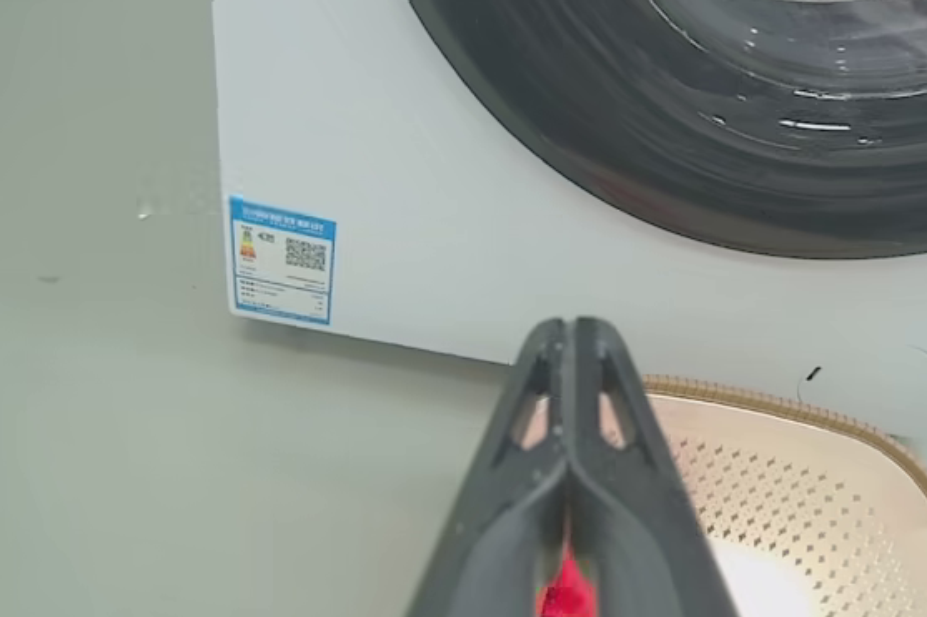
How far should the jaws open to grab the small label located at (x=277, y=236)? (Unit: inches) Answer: ~2.8 inches
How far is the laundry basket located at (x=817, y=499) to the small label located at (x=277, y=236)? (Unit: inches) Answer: ~16.2 inches
